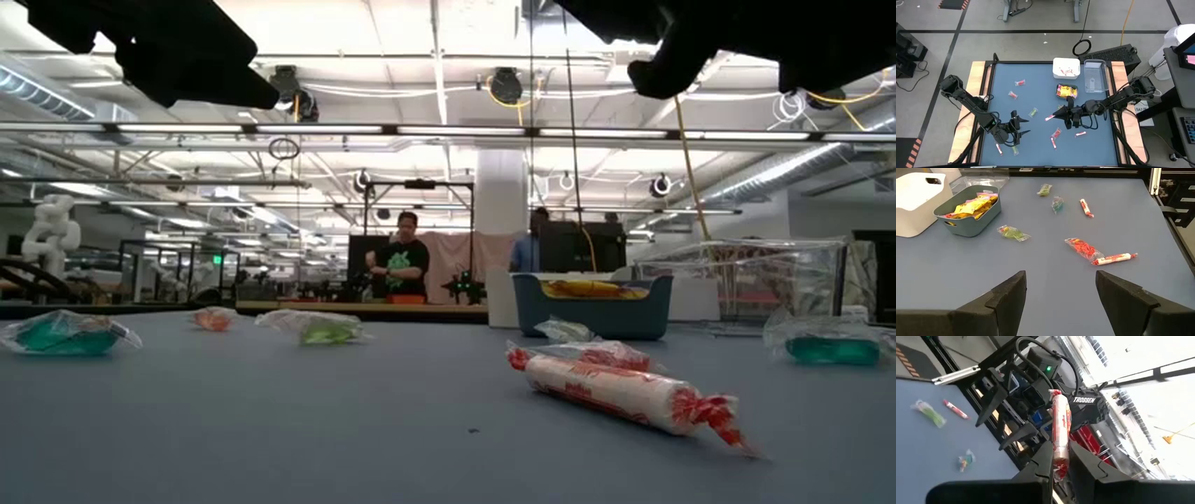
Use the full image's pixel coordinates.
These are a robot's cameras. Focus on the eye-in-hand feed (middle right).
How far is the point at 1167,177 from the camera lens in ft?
1.65

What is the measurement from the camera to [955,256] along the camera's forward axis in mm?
319

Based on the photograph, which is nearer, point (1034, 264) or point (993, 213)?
point (1034, 264)

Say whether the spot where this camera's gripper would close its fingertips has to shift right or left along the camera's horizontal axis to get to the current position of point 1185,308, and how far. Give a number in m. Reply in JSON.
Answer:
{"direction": "right", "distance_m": 0.044}

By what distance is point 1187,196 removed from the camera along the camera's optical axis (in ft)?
1.70

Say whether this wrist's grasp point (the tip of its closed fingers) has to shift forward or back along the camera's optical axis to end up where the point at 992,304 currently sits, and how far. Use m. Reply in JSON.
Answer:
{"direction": "back", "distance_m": 0.049}

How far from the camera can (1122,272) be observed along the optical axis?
0.27m

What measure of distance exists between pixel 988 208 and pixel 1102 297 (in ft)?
1.24

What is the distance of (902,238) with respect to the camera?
1.218ft

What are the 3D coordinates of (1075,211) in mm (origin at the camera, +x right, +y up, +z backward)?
(76, 111, -403)

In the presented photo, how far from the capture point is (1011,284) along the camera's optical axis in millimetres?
80

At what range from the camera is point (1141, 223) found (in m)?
0.35

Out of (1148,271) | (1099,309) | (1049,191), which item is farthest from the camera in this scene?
(1049,191)

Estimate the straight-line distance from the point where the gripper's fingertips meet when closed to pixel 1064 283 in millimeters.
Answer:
154

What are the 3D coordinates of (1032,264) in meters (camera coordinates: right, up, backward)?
(-0.026, -0.021, -0.291)

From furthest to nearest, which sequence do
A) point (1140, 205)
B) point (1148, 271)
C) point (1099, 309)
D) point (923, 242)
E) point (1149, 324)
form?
point (1140, 205)
point (923, 242)
point (1148, 271)
point (1099, 309)
point (1149, 324)

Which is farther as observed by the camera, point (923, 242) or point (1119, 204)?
point (1119, 204)

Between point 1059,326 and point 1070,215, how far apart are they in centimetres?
27.2

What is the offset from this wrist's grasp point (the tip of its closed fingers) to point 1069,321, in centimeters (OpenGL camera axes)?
(2.3, -7.9, -10.7)

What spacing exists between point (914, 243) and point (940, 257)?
3.93 inches

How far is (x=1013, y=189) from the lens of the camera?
511 mm

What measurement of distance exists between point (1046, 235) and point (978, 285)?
0.569 feet

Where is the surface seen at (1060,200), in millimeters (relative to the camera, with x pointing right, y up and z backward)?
(39, 146, -415)

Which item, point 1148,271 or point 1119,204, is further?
point 1119,204

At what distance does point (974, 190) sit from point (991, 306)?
1.470ft

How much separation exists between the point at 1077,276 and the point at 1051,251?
76 millimetres

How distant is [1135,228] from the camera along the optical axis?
0.34 metres
